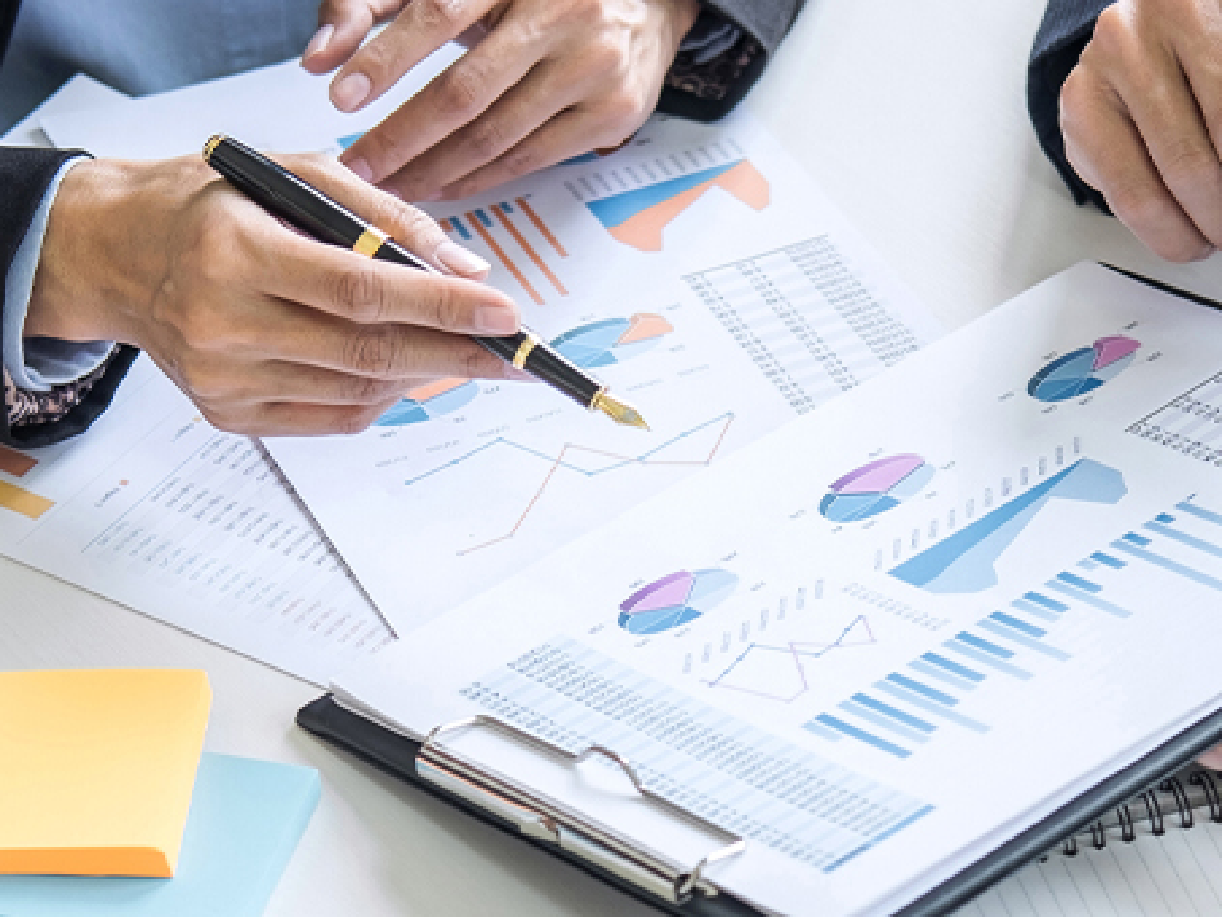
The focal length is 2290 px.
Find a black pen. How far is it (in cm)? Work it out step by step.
Position in the image: (392, 252)
Endpoints: (211, 141), (646, 427)
Span in the image = sqrt((646 - 211)^2 + (427 - 141)^2) = 521 px
Real span ≈ 14.4 cm
Distance = focal length * real span / span in the image = 2290 * 14.4 / 521 = 63.3 cm
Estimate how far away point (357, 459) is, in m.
0.663
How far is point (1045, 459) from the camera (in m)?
0.631
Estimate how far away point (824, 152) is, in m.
0.816
